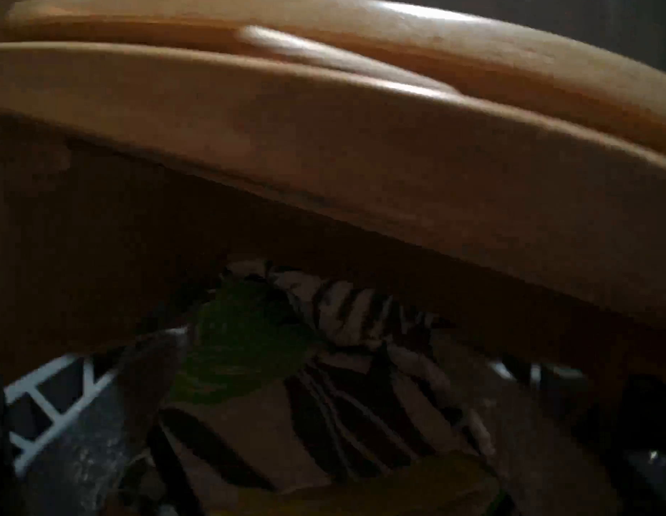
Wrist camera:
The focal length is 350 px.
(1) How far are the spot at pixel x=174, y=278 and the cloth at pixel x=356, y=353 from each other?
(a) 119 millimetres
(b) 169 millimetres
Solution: b
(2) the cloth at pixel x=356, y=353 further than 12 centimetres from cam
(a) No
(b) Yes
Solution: b
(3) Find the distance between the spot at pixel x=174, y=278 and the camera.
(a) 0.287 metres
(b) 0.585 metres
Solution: a
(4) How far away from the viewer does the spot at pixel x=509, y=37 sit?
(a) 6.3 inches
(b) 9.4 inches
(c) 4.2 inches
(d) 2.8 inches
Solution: d
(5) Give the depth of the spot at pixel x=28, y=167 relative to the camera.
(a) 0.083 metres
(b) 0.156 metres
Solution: b
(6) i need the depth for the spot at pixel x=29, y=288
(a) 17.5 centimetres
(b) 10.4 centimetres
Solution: a
